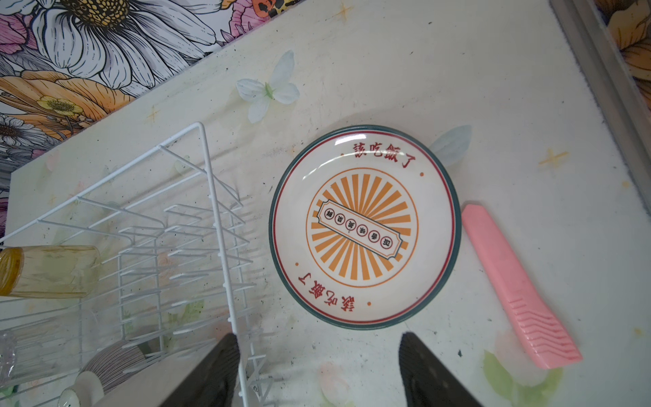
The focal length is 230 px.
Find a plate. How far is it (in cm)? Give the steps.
Location: (365, 218)
Edges: (269, 227), (460, 227)
Span in pixels = 460 - 269 = 191 px
Real span: about 19.7 cm
Depth = focal length * real span / span in pixels = 230 * 19.7 / 191 = 23.7 cm
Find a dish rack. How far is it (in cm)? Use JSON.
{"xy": [168, 233], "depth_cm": 37.6}
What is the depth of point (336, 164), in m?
0.272
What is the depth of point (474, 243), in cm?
22.4
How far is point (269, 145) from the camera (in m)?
0.331
